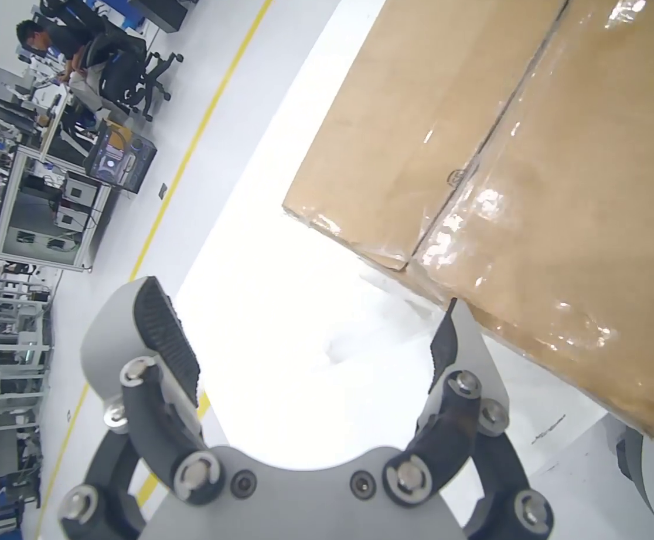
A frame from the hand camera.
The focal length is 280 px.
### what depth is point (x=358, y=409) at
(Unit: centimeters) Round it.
33 centimeters

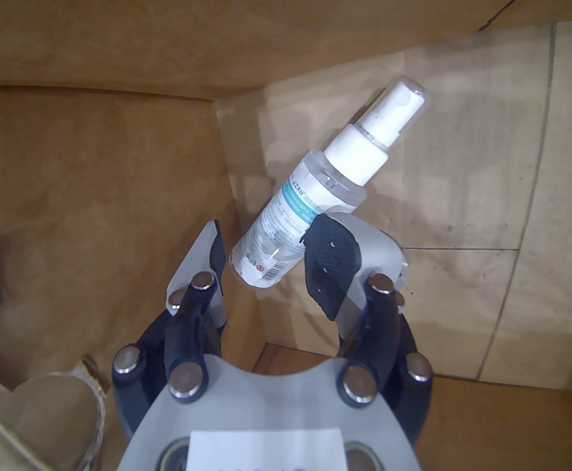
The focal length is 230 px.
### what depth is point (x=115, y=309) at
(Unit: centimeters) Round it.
9 centimeters

